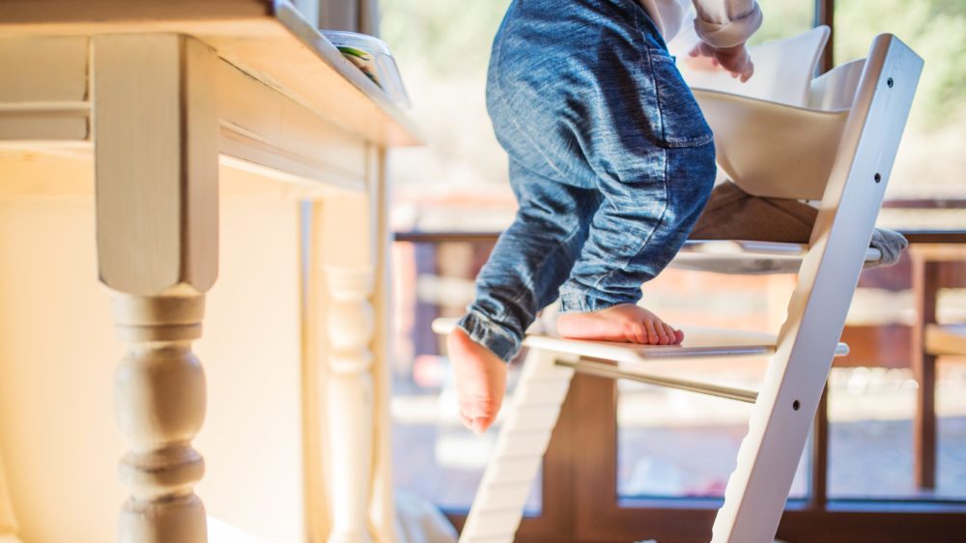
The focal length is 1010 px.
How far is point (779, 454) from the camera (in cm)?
97.7
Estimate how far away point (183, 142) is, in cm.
76.7
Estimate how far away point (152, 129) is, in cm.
76.5
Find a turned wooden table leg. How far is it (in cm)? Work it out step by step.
Location: (160, 414)
Endpoints: (158, 296), (160, 541)
Apparent size = √((160 − 158)² + (541 − 296)²) = 245 px
Real size ≈ 19.7 cm
Distance from the camera = focal length × real size / apparent size = 1010 × 19.7 / 245 = 81.2 cm
